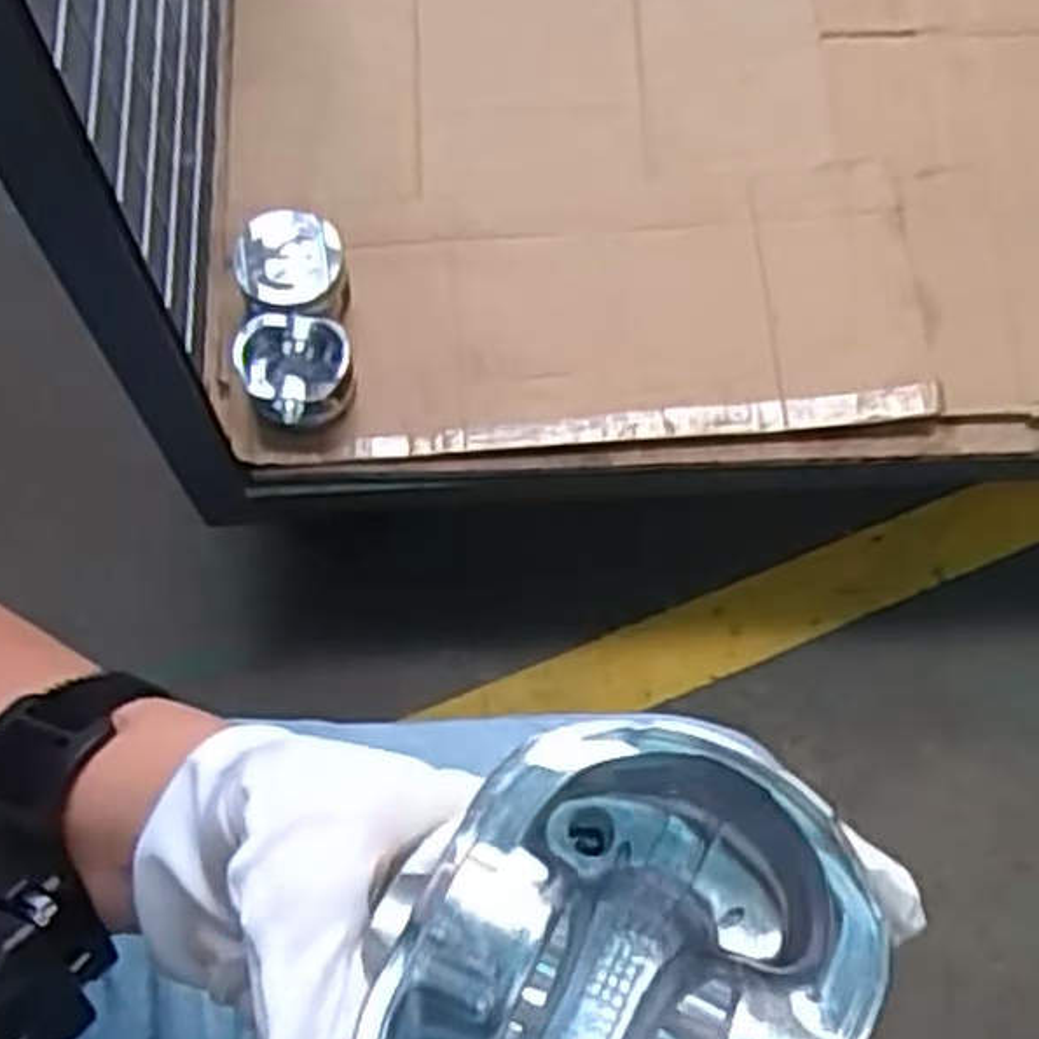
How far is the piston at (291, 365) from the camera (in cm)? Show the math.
Opposite edges: (293, 311), (294, 434)
Actual size ≈ 9.8 cm
Size in pixels = √((294 − 293)² + (434 − 311)²) = 123 px
Focal length ≈ 1230 px
Depth = focal length × actual size / size in pixels = 1230 × 9.8 / 123 = 98.0 cm
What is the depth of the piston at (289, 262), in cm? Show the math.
Opposite edges: (231, 262), (346, 262)
Actual size ≈ 9.3 cm
Size in pixels = 346 − 231 = 115 px
Depth = focal length × actual size / size in pixels = 1230 × 9.3 / 115 = 99.5 cm
